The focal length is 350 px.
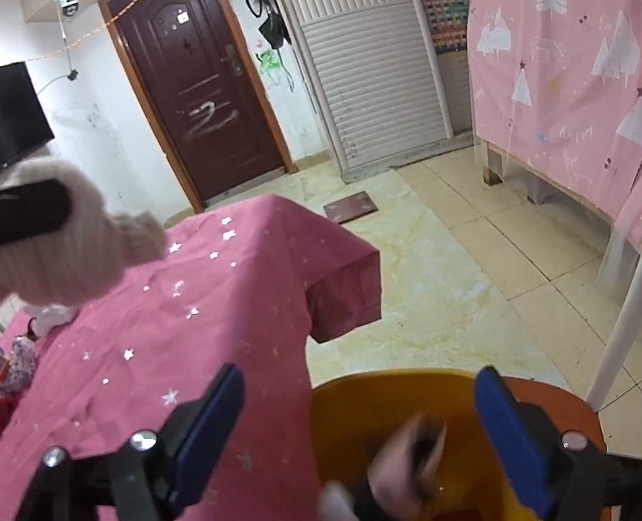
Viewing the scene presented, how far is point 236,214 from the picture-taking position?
34.4cm

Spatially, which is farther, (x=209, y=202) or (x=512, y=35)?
(x=209, y=202)

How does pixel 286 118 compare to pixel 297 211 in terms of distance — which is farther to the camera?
pixel 286 118

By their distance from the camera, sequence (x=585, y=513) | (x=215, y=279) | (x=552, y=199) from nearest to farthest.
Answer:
(x=585, y=513) → (x=215, y=279) → (x=552, y=199)

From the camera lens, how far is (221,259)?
28.3cm

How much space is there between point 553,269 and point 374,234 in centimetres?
83.0

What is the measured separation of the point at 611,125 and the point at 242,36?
2.300 metres

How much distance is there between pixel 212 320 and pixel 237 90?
255.9 centimetres

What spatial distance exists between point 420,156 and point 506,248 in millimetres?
1070

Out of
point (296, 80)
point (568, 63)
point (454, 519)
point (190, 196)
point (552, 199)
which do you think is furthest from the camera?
point (190, 196)

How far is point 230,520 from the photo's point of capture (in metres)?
0.128

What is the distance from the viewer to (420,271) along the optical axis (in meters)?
1.315

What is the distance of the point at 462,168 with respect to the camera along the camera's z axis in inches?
73.00

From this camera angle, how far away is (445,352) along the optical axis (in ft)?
3.239

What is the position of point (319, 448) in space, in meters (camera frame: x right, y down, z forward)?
(-0.005, 0.182, 0.302)

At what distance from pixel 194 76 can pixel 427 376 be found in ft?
8.813

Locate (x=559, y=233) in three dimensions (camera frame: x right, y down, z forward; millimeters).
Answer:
(968, -128, 1175)

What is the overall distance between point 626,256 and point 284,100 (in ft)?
7.681

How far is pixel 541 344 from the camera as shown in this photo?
863 millimetres

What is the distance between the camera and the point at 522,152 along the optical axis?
1.185m

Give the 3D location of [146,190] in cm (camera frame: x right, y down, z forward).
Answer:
(-144.7, -59.2, 256.9)

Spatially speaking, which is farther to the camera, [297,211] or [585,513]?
[297,211]

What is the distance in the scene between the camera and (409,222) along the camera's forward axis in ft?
5.235
